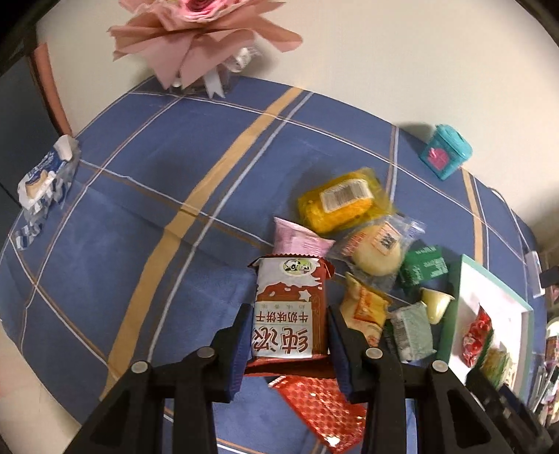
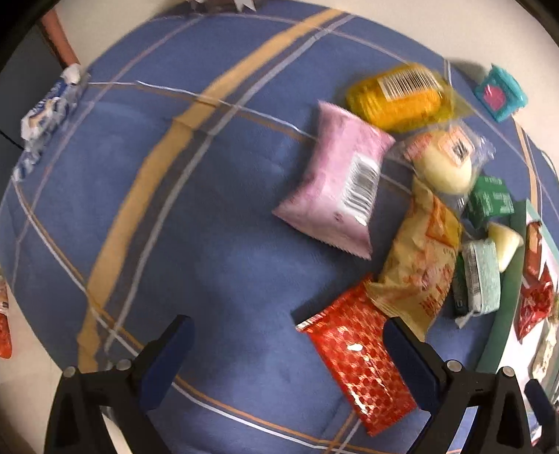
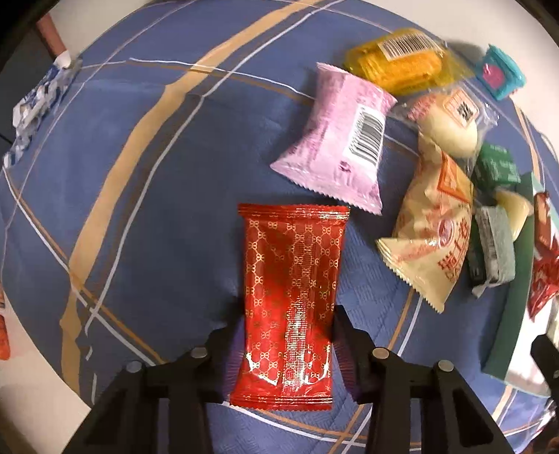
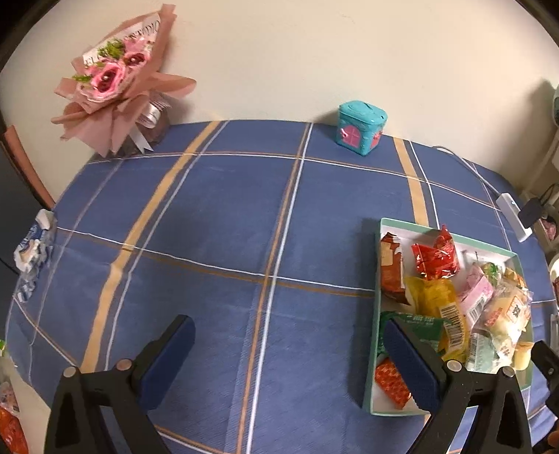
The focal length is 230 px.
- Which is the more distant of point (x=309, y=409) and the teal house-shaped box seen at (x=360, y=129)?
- The teal house-shaped box seen at (x=360, y=129)
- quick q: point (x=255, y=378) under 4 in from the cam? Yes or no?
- No
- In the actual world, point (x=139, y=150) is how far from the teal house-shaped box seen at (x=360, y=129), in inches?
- 19.7 in
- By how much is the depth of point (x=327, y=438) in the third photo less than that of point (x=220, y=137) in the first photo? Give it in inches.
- 9.0 in
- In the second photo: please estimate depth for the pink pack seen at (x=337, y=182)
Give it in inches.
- 5.0 in
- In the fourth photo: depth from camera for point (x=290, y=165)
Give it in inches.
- 14.9 in
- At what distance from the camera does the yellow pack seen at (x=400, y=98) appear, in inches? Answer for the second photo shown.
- 5.3 in
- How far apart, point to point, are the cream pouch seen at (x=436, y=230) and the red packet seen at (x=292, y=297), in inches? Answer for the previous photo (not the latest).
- 3.2 in
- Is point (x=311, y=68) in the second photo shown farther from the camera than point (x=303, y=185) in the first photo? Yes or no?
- No
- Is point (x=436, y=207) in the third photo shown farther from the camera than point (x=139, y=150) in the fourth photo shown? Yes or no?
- No
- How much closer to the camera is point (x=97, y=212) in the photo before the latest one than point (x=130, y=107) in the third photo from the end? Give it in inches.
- 2.4 in
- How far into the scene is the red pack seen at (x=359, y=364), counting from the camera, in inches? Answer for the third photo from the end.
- 4.9 in
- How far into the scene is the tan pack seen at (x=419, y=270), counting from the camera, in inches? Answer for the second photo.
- 4.4 in
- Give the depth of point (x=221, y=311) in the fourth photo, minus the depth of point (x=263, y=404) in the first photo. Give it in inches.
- 2.8 in
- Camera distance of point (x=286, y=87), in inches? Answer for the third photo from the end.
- 7.6 in
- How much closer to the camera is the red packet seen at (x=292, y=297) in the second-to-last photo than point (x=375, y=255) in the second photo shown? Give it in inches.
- 1.7 in
